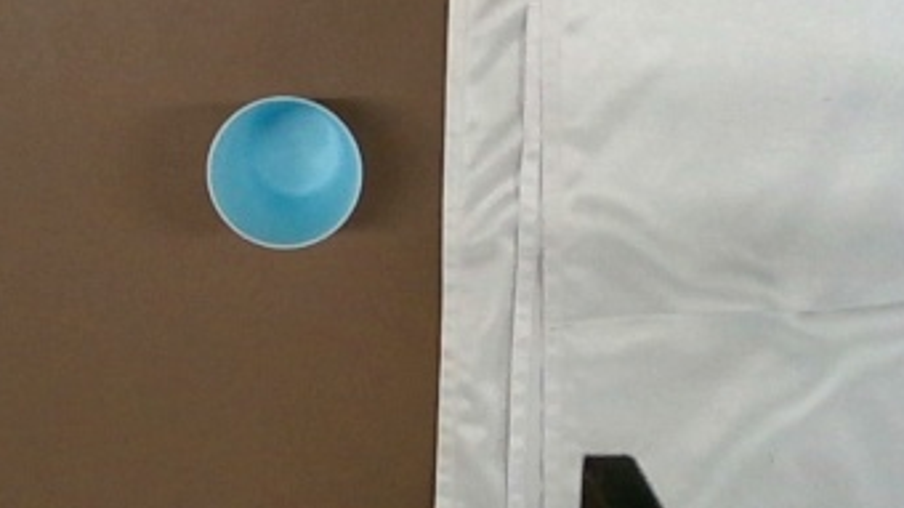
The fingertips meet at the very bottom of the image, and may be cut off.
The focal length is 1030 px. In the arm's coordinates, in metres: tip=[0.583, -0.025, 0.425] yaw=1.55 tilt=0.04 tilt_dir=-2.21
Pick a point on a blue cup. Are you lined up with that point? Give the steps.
Blue cup: at (280, 160)
Going straight down, the gripper lands at: (349, 185)
Offset right in the picture ≈ -0.040 m
Offset up in the picture ≈ 0.008 m
Picture right, in the arm's axes = (cos(yaw), sin(yaw)) = (cos(1.55), sin(1.55)) = (0.021, 1.000)
Picture up, in the arm's axes = (-sin(yaw), cos(yaw)) = (-1.000, 0.021)
Move = offset right × picture right + offset up × picture up = -0.040 × (0.021, 1.000) + 0.008 × (-1.000, 0.021) = (-0.009, -0.040) m
New position = tip + move = (0.583, -0.025) + (-0.009, -0.040) = (0.574, -0.065) m
Length of the move = √((-0.009)² + (-0.040)²) = 0.041 m
Lined up (within 0.02 m)? 0.041 ≥ 0.02, so no
